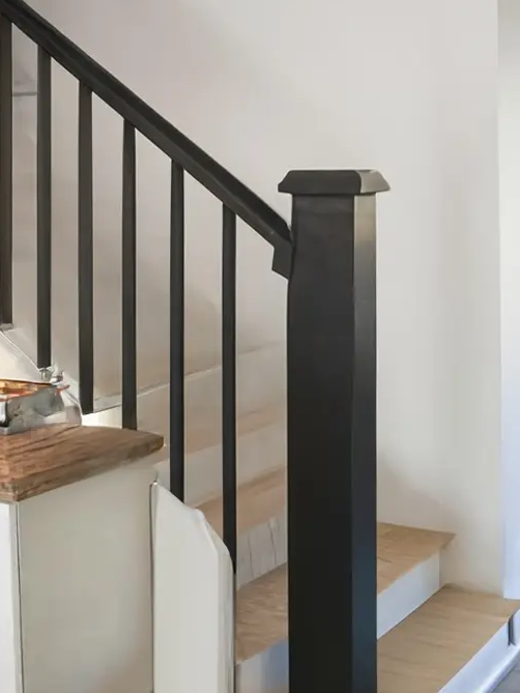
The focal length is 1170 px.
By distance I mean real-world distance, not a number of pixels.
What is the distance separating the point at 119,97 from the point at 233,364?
710mm

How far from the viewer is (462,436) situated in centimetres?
354

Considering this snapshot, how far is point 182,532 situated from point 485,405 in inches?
52.0

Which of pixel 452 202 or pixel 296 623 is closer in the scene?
pixel 296 623

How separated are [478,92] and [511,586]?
58.7 inches

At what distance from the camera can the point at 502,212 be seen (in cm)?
344

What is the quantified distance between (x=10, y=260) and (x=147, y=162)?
1.04 meters

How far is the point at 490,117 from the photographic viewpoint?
3.41 meters

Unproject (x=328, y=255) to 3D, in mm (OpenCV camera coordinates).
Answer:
(143, -190, 2447)

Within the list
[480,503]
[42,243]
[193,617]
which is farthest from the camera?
[480,503]

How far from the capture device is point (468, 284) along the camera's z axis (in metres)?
3.48

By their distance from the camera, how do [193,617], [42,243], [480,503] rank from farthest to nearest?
[480,503] > [42,243] > [193,617]

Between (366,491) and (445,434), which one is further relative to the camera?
(445,434)

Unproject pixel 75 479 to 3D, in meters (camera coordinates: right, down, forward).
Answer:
(-0.37, 0.27, 2.32)

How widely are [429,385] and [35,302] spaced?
1229mm

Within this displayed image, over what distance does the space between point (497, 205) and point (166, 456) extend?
123 cm

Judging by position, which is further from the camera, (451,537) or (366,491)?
(451,537)

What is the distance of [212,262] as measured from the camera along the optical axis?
4084mm

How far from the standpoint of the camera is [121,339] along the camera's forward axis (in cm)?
343

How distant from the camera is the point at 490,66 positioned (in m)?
3.40

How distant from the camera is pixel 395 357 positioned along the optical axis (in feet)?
12.0

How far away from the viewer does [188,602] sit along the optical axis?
98.5 inches

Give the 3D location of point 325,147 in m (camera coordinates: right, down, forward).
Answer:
(0.21, -0.63, 3.73)
